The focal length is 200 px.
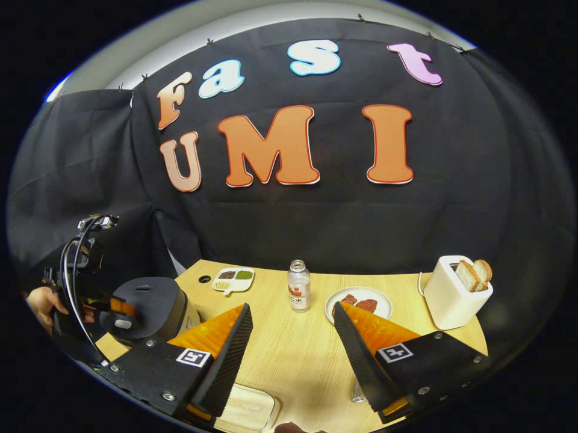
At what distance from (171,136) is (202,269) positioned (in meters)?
0.715

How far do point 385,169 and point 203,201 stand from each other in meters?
0.725

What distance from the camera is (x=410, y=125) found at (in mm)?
467

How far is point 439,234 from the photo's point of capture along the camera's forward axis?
55.0 cm

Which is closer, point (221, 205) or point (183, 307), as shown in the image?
point (183, 307)

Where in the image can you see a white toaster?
(455, 293)

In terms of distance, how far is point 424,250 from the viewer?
58.9cm

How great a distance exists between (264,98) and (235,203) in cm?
46.6

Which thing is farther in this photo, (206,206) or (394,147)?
(206,206)

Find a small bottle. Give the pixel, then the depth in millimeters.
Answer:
[298, 293], 475 millimeters

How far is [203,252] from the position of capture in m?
0.925

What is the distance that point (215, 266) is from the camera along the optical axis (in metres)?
0.817

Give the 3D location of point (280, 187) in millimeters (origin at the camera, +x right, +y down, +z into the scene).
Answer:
(-28, -115, 662)

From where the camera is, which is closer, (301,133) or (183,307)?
(183,307)

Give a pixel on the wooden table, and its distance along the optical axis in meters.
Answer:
(292, 355), 0.354 meters

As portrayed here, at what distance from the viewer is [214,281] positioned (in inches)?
26.49

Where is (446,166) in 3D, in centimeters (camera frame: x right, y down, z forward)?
(53.4, -19.5, 47.2)

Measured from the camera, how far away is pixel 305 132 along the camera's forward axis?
566mm

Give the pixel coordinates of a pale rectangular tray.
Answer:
(247, 411)

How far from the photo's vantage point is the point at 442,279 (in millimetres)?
375

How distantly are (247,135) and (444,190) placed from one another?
2.374ft

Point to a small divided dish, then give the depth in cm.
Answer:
[233,278], 68.7 cm
